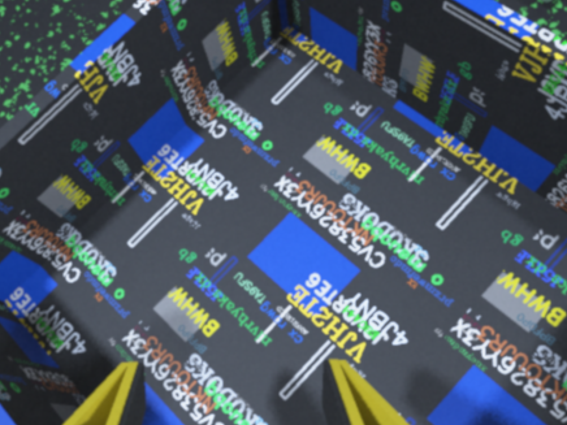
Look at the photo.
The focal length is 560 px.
depth check: the spot at pixel <43, 147> beyond the bin at <302, 235>? Return a boolean. False
depth check: the spot at pixel <468, 303> beyond the spot at pixel <293, 89>? Return a boolean. False
depth check: the spot at pixel <562, 294> beyond the spot at pixel <330, 31>? Return a boolean. False
Depth to the spot at pixel <377, 231>, please. 19.4 cm
Give me the range from the camera to the spot at pixel <483, 263>. 18.7 cm
Checking: how far is the spot at pixel <562, 294> from the bin at <302, 235>? 8.2 cm
how far apart the spot at pixel <377, 231> and the spot at pixel <330, 31> 7.5 cm
